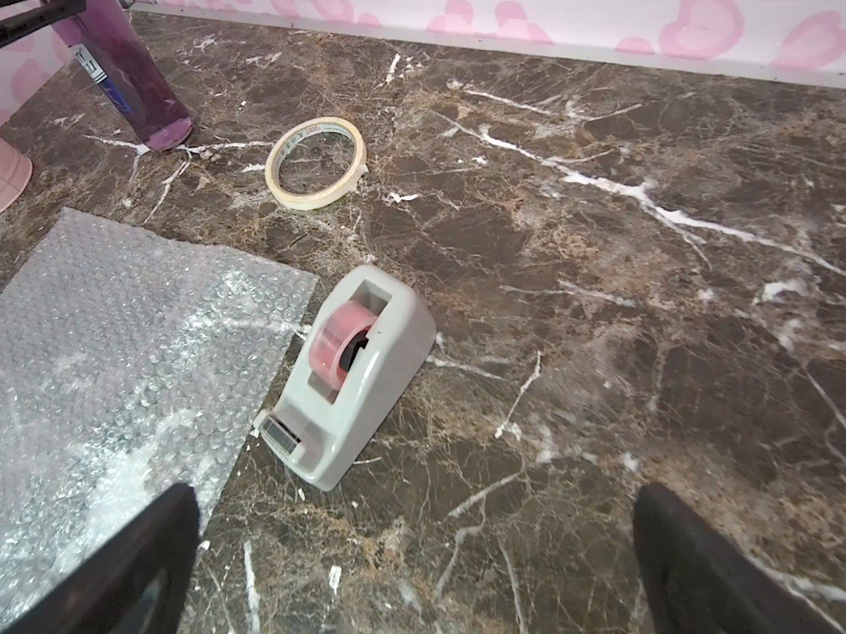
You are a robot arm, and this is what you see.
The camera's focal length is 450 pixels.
If the arm is centered on the bottle seen at (112, 56) and needs to be centered on the pale tape roll seen at (334, 125), does it move left or right in the camera view?
a. left
b. right
b
If the gripper drifted off the pale tape roll seen at (334, 125) and ended up over the bottle seen at (112, 56), which way did it drift, left or right?
a. right
b. left
b
